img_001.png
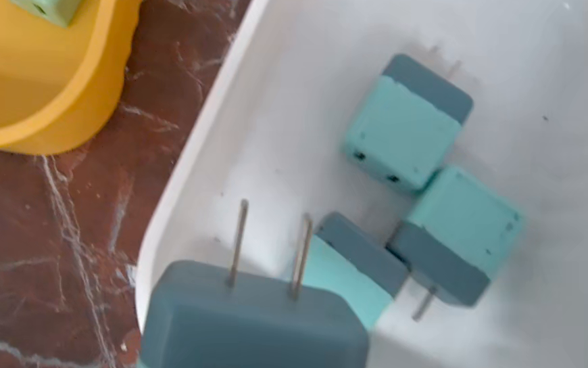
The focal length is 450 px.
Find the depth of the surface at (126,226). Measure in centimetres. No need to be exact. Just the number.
22

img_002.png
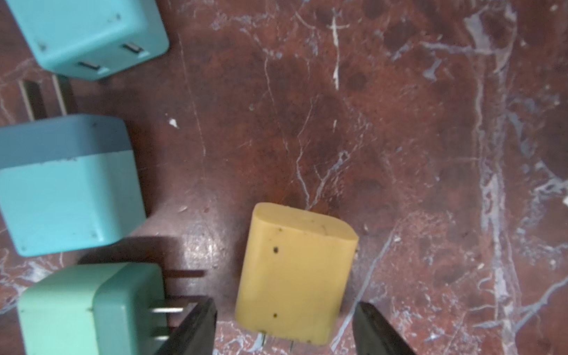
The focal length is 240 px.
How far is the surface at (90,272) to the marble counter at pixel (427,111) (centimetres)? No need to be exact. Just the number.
16

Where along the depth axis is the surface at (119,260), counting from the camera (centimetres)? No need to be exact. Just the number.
12

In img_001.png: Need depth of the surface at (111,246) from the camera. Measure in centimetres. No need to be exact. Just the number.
22

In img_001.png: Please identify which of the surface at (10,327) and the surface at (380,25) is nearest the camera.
surface at (10,327)

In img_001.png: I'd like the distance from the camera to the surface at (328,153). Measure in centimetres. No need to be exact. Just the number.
23

